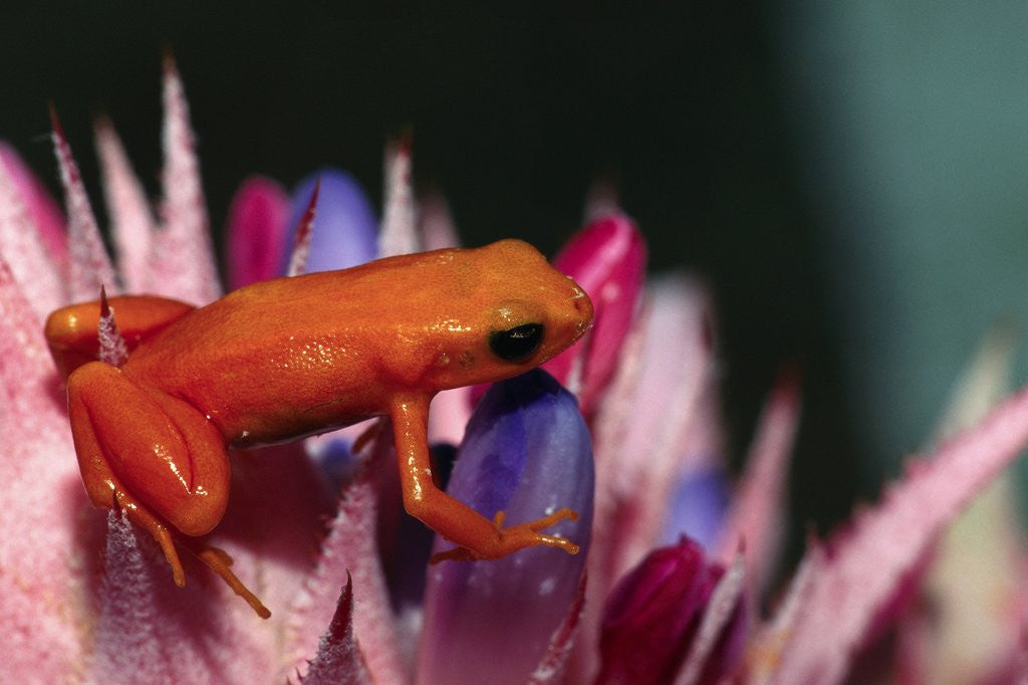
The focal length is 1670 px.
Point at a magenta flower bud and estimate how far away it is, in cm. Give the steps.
Location: (609, 296)
Opposite edges: (583, 412), (617, 214)
Size in pixels = √((617 − 583)² + (412 − 214)²) = 201 px
Real size ≈ 1.0 cm
Distance = focal length × real size / size in pixels = 1670 × 1.0 / 201 = 8.3 cm
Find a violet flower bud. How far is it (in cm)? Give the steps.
Location: (525, 583)
Opposite edges: (476, 681), (547, 376)
Size in pixels = √((547 − 476)² + (681 − 376)²) = 313 px
Real size ≈ 1.4 cm
Distance = focal length × real size / size in pixels = 1670 × 1.4 / 313 = 7.5 cm
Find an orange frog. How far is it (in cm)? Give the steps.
Location: (308, 384)
Opposite edges: (74, 429), (588, 326)
Size in pixels = √((588 − 74)² + (429 − 326)²) = 524 px
Real size ≈ 2.2 cm
Distance = focal length × real size / size in pixels = 1670 × 2.2 / 524 = 7.0 cm
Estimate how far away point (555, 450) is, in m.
0.07
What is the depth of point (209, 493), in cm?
7.0
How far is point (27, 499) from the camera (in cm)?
7.2
